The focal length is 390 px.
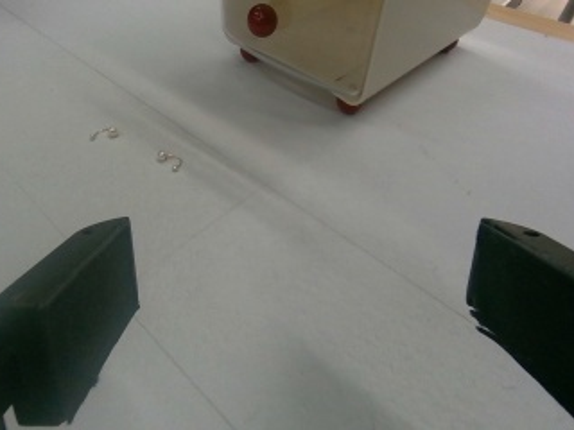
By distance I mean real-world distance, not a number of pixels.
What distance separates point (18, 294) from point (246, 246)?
124 mm

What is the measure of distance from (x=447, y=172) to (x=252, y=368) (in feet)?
0.502

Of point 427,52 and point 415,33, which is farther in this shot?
point 427,52

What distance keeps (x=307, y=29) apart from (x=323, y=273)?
0.144 meters

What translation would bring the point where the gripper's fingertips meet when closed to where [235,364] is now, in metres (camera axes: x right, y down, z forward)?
(-0.022, 0.050, 0.033)

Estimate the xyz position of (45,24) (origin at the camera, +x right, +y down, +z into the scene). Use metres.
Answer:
(-0.210, -0.166, 0.325)

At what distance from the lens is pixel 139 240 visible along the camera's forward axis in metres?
0.181

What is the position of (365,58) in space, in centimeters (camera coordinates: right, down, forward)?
(4.3, -8.7, 21.8)

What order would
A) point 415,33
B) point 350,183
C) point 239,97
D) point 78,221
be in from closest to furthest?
point 78,221
point 350,183
point 415,33
point 239,97

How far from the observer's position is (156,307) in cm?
15.9

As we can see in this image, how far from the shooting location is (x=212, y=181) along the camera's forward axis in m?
0.209

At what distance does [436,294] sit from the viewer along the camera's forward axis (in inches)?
6.76

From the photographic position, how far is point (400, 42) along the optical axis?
23.2 centimetres

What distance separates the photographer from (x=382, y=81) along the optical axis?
244mm

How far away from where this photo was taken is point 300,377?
0.475 feet

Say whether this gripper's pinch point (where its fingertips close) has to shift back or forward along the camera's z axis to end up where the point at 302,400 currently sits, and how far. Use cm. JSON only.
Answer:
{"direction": "forward", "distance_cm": 2.7}

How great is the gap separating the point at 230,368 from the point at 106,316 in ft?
0.257

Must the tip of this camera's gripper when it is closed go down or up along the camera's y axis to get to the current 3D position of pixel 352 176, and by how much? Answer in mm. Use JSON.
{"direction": "up", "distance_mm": 28}

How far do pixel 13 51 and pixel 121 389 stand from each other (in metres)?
0.292

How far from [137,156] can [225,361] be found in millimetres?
131

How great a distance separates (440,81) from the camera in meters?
0.290

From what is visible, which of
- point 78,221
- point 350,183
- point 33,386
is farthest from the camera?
point 350,183

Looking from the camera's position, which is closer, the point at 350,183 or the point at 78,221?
the point at 78,221

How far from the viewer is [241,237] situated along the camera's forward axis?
0.186 meters

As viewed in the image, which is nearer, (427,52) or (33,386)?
(33,386)

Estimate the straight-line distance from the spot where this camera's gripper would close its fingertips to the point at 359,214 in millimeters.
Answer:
94

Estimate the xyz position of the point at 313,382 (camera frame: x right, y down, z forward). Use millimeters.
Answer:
(9, 62, 144)
